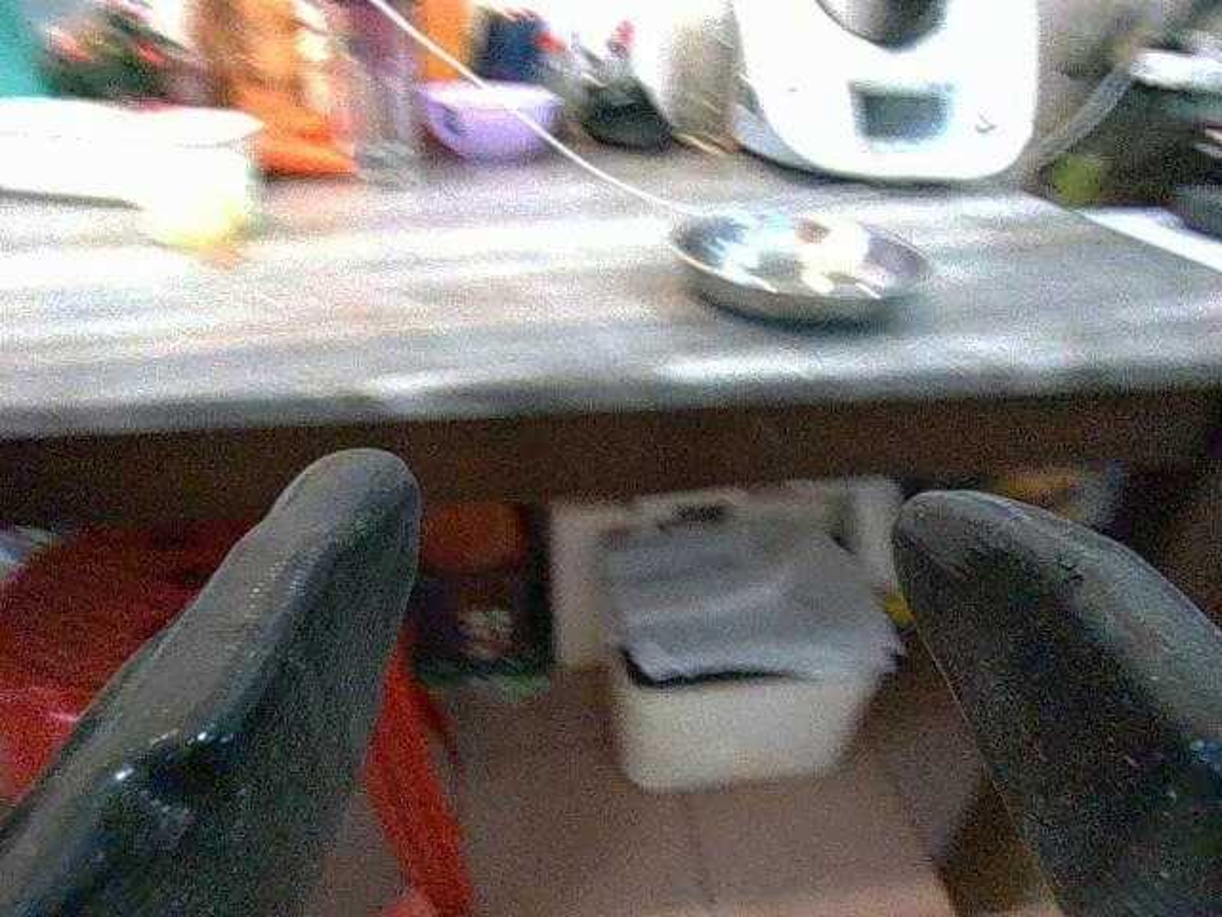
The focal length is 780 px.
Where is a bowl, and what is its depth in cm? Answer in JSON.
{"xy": [766, 266], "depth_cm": 51.6}
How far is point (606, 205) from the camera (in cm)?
68.3
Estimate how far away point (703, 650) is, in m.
0.87
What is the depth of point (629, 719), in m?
0.94
